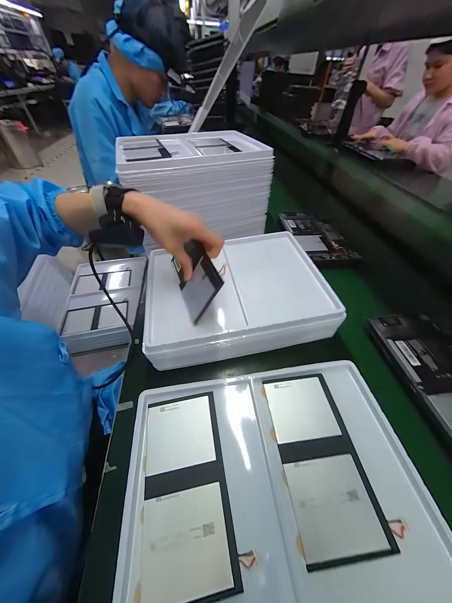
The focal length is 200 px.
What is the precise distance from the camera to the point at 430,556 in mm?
187

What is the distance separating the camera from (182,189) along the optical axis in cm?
42.2

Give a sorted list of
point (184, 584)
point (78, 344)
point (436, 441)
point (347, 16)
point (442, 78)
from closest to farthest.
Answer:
point (184, 584), point (436, 441), point (78, 344), point (347, 16), point (442, 78)

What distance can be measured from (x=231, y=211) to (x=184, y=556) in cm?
56.4

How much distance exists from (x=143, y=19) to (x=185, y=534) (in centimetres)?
114.3

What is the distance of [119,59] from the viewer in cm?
66.2

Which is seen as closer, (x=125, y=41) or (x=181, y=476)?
(x=181, y=476)

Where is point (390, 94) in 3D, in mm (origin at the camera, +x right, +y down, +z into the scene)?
(1209, -1524, 1476)

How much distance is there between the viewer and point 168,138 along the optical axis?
545mm

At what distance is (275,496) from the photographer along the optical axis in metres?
0.222

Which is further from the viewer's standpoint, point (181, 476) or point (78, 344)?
point (78, 344)

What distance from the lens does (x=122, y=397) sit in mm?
318

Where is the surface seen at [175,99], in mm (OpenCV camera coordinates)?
(-291, -1176, 1168)

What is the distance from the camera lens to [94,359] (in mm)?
624

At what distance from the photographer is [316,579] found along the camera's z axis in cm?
18.4

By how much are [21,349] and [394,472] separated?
0.430 meters

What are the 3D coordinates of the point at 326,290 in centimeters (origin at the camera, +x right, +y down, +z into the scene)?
(18.0, -1.9, 36.0)

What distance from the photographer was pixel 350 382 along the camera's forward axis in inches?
11.61

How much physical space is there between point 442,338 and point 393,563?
33.3 cm

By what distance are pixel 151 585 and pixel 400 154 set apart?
1833mm

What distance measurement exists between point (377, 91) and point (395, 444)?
2336 millimetres

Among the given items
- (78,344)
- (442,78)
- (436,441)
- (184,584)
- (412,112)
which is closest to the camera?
(184,584)

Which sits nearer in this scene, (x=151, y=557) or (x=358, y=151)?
(x=151, y=557)
